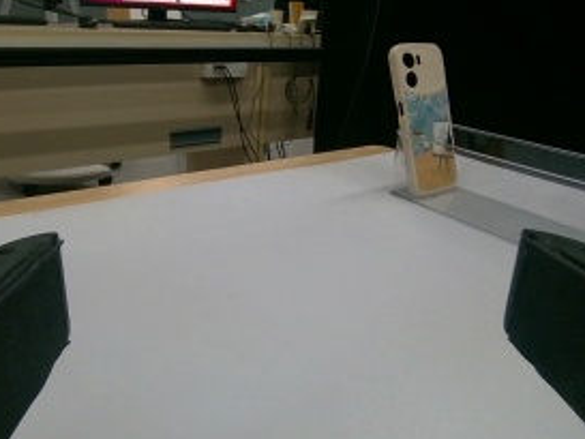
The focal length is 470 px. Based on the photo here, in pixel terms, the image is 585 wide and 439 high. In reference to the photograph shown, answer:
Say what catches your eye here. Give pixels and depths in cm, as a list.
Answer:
- phone case (423,118): 53.6 cm

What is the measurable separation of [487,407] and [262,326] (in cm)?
13.1

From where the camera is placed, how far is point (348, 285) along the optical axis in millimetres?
355

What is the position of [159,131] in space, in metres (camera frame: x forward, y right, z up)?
(1.583, -0.466, 0.307)

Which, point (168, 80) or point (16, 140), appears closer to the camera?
point (16, 140)

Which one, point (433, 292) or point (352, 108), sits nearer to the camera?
point (433, 292)

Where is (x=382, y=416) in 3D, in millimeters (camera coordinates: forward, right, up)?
(241, 44, -100)

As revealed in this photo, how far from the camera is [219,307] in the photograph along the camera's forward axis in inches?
12.30

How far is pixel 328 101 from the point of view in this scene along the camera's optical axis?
1631mm

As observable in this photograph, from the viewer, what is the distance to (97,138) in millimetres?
1455

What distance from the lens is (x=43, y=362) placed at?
0.252ft

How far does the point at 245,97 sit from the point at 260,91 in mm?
72

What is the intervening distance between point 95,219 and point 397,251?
0.277 m

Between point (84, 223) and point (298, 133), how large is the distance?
63.37 inches

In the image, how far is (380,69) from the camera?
1511 millimetres

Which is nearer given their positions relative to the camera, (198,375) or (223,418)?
(223,418)

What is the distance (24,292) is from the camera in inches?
2.77

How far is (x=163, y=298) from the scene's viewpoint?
0.314 metres
